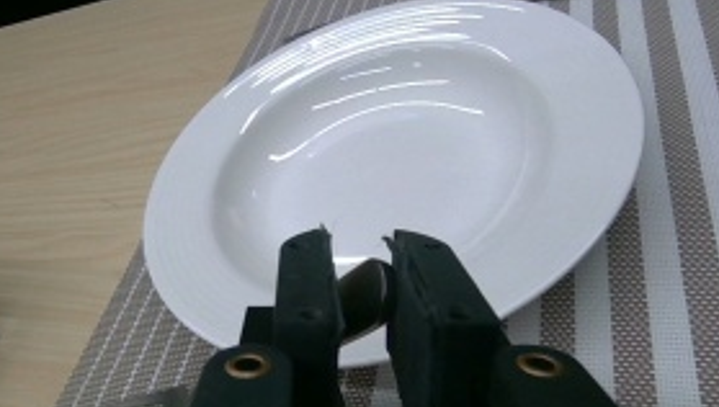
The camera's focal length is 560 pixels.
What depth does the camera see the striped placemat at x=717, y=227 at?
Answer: Around 21.0 centimetres
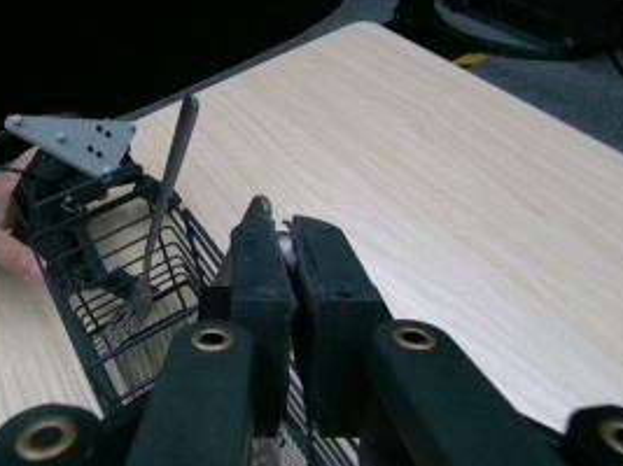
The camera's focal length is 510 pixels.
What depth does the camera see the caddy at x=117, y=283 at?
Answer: Around 35.6 centimetres
